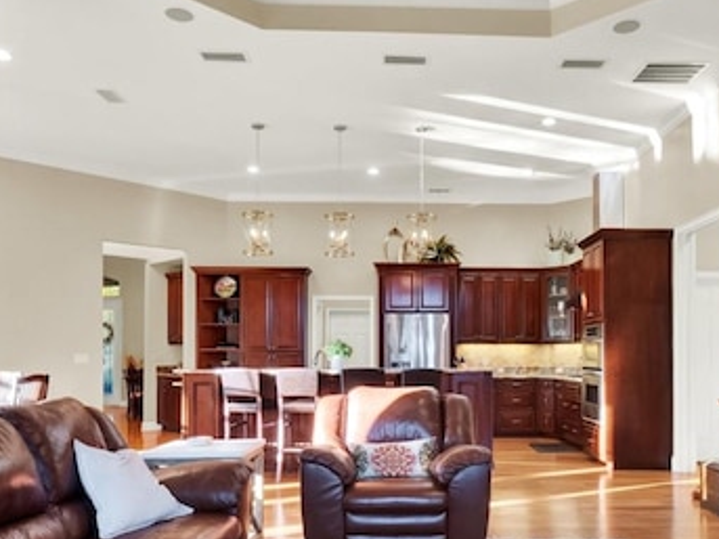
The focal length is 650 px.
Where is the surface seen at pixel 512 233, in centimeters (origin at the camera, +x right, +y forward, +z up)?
(235, 991, 52)

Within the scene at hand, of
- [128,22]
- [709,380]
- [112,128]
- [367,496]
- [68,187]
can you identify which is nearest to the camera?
[367,496]

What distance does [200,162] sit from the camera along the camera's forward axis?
336 inches

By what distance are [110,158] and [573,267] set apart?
5.91 meters

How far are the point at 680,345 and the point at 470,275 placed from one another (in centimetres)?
378

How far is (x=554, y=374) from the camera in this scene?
29.7 feet

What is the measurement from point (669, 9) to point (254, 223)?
4.36 metres

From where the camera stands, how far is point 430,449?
3.98 meters

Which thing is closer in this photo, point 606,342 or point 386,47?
point 386,47

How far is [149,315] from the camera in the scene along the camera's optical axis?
432 inches

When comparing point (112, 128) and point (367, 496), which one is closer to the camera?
point (367, 496)

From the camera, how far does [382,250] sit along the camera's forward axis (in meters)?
9.95

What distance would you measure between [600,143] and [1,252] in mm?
6984

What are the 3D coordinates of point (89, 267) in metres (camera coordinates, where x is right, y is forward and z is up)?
(-3.41, 8.72, -0.02)

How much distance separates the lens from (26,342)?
320 inches

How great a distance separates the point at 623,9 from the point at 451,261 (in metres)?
5.09

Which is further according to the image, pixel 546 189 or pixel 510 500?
pixel 546 189

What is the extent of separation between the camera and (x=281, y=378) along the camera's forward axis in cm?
638

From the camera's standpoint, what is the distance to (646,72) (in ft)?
17.6

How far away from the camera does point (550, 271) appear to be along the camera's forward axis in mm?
9480

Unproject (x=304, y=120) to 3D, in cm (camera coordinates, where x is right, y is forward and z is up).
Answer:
(-52, 685, 146)

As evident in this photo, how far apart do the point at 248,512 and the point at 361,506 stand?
0.62 meters

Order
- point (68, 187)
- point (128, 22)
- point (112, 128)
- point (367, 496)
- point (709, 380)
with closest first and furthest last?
point (367, 496), point (128, 22), point (709, 380), point (112, 128), point (68, 187)
